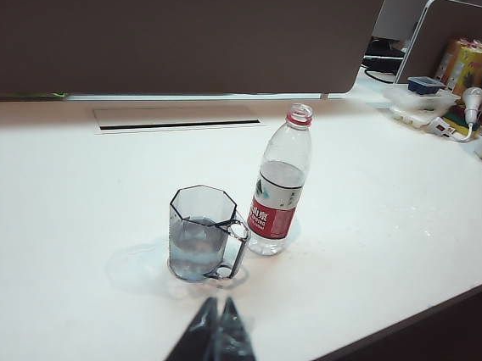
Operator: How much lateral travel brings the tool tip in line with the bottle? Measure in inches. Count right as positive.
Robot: 1.7
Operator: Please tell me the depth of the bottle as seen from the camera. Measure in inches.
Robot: 19.2
